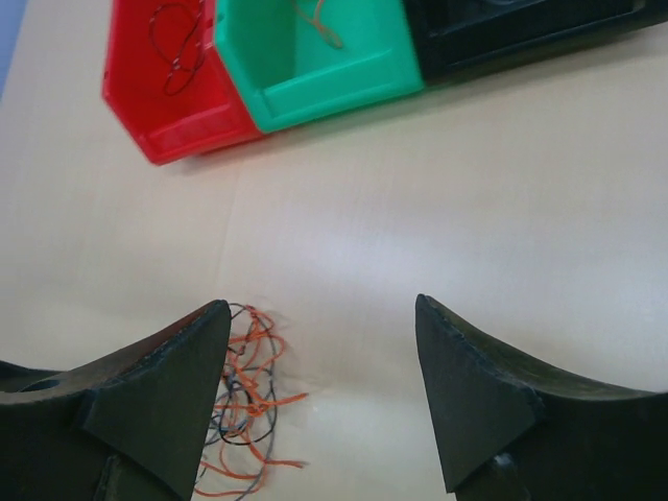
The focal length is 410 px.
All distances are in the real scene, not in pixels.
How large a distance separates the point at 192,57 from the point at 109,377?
0.382m

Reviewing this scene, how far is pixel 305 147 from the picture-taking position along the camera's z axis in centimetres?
31.4

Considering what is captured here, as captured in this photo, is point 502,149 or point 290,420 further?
point 290,420

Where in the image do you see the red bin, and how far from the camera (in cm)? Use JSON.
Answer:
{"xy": [183, 136], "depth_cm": 32.6}

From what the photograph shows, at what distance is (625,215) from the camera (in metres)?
0.209

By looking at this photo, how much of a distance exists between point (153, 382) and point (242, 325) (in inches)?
9.17

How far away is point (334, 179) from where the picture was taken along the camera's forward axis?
0.297 meters

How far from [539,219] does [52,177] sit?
52.6 cm

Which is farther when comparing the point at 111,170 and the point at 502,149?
the point at 111,170

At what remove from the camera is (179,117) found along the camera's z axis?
37.1cm

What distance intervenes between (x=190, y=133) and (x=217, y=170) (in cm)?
4.3

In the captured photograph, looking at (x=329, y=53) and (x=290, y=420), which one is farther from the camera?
(x=329, y=53)

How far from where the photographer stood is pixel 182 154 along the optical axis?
13.31 inches

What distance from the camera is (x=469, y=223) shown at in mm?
246

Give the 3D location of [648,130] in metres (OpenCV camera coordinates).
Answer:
(0.161, -0.063, 0.210)

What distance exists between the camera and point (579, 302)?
0.696 feet

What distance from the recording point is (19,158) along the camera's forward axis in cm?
53.7

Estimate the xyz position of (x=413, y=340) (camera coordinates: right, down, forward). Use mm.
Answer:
(47, 53, 250)
